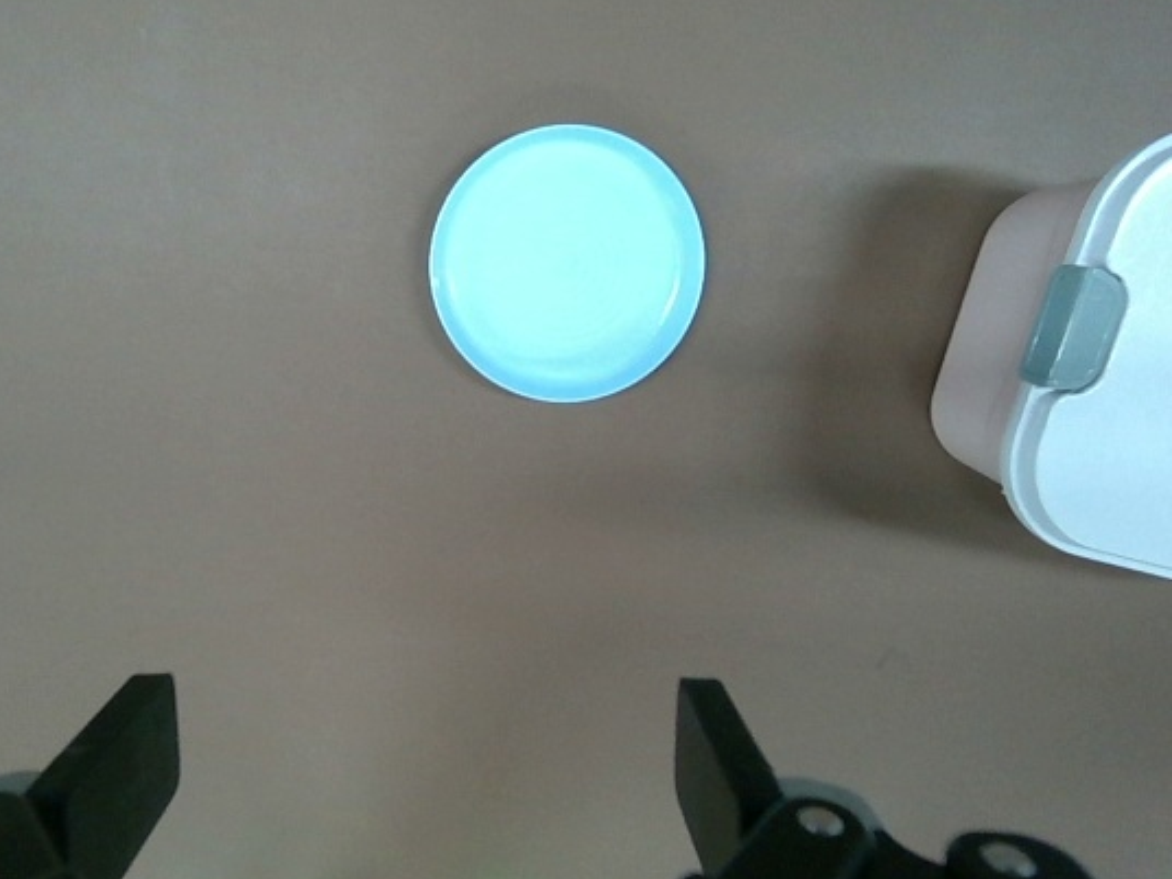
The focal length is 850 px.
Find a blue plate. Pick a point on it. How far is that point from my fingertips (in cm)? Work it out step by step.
Where the fingertips would meet: pixel (425, 725), depth ≈ 16.4 cm
Blue plate: pixel (567, 254), depth ≈ 58.4 cm
Forward = object depth - fingertip depth = 58.4 - 16.4 = 42.0 cm
Right of the fingertips ≈ 7.1 cm
Down from the fingertips ≈ -16.6 cm
Distance = √(forward² + right² + down²) = √(42.0² + 7.1² + (-16.6)²) = 45.7 cm
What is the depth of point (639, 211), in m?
0.578
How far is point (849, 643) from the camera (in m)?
0.647
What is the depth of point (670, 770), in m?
0.666
